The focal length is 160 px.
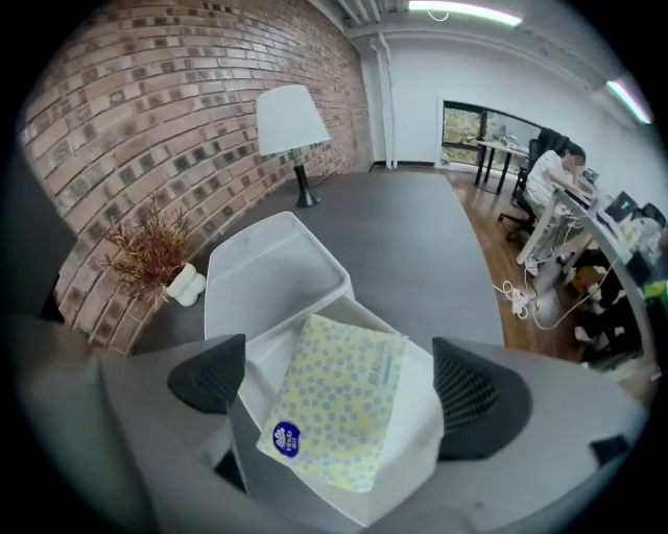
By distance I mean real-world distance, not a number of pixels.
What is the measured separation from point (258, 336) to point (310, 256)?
0.417 ft

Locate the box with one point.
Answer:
[423,459]

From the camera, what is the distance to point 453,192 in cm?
45.0

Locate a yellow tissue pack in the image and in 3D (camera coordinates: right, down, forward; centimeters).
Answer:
[340, 401], at (0.4, 9.9, 9.2)

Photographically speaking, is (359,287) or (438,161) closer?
(359,287)

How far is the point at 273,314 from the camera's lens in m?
0.172

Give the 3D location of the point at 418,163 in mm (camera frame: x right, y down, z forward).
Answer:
(1740, -2132, 2757)

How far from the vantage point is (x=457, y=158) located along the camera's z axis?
7.702 ft

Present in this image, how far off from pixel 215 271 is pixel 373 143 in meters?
3.676

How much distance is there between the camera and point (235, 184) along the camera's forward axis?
1.812 ft

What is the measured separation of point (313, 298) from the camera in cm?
17.6

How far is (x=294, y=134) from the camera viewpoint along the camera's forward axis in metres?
0.322

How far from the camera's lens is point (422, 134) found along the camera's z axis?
2266 millimetres

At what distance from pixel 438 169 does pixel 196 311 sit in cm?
400.4

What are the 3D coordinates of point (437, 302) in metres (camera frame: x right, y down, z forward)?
(0.162, 0.062, 0.219)

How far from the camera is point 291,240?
0.852 ft

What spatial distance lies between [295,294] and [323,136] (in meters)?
0.427

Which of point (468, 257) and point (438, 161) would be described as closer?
point (468, 257)

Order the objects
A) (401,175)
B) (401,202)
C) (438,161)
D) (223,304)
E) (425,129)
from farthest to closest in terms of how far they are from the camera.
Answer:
(438,161)
(425,129)
(401,175)
(401,202)
(223,304)
